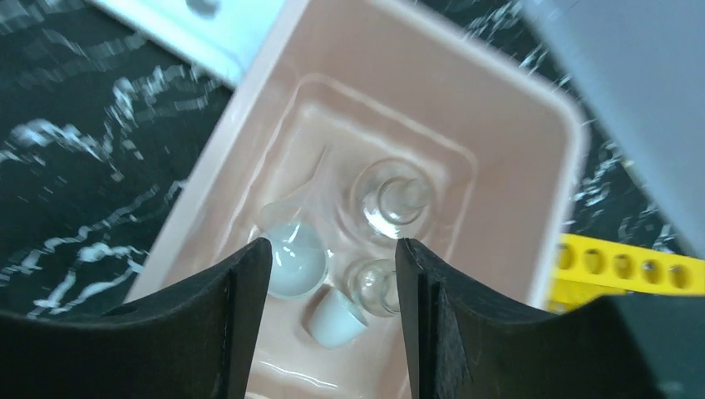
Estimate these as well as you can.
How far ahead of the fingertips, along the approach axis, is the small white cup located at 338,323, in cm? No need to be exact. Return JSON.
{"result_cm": 3}
